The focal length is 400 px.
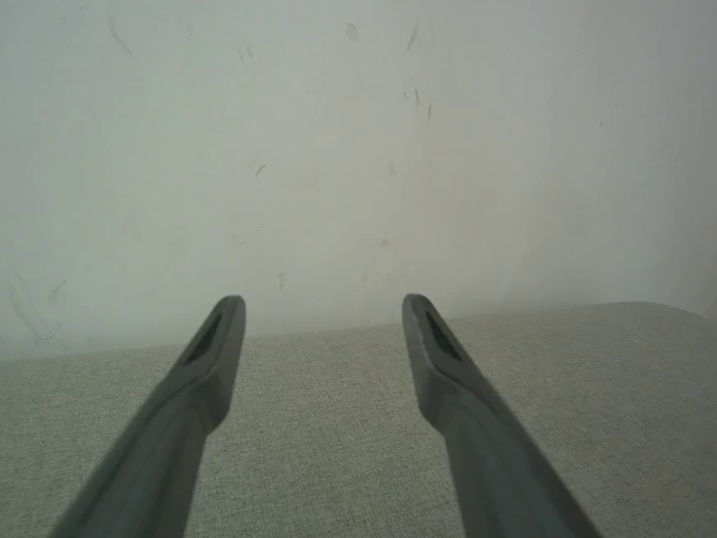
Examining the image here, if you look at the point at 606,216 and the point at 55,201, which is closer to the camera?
the point at 55,201

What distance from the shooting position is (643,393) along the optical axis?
348 millimetres

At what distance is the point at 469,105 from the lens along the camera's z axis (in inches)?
17.97

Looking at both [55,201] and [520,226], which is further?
[520,226]

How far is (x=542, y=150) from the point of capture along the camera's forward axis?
52.4 cm

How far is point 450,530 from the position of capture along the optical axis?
21.2 cm

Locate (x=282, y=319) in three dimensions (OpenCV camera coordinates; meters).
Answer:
(-0.094, 0.063, 0.496)

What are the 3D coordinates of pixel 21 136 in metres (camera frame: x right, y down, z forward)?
(-0.286, -0.112, 0.317)

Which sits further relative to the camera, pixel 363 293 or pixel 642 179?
pixel 642 179

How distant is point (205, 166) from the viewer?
0.38 metres

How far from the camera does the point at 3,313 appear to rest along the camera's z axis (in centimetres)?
37.5

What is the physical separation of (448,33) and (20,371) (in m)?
0.49

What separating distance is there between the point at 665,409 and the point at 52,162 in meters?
0.55

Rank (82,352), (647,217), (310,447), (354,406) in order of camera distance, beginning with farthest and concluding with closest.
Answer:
1. (647,217)
2. (82,352)
3. (354,406)
4. (310,447)

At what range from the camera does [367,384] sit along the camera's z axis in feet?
1.04

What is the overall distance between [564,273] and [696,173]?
0.925 ft

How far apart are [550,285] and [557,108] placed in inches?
10.87

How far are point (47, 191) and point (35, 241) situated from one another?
52mm

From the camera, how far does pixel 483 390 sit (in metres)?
0.07

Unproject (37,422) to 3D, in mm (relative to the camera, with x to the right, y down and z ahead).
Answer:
(-206, 99, 248)

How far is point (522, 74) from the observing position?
463 millimetres

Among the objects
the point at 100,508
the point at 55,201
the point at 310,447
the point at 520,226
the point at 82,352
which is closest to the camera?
the point at 100,508

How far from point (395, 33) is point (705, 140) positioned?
568 millimetres
